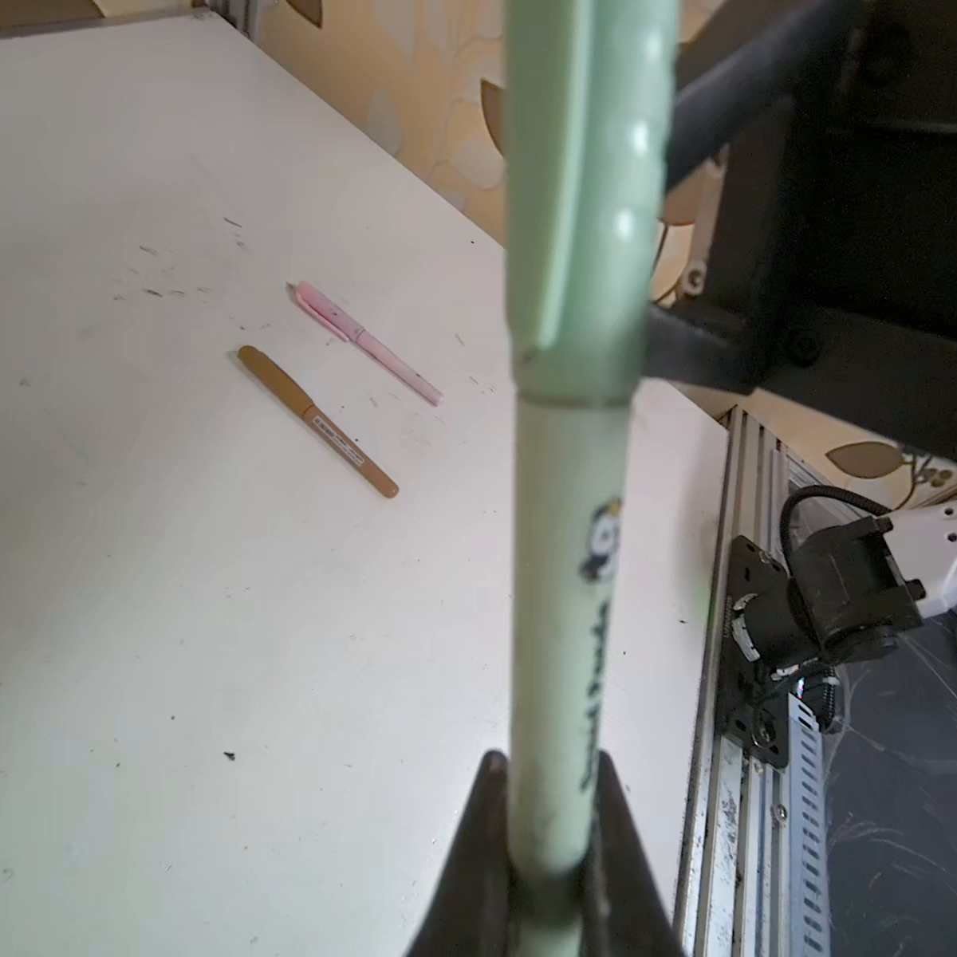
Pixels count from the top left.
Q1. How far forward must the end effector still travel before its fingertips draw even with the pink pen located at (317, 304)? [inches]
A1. 14.7 inches

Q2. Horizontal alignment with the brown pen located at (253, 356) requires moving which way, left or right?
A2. left

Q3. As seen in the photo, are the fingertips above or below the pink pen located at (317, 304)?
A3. below

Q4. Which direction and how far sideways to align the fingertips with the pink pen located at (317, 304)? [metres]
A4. left: 0.176 metres

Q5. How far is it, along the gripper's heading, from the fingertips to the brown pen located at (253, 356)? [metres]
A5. 0.303 metres

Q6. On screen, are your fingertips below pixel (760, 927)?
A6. no

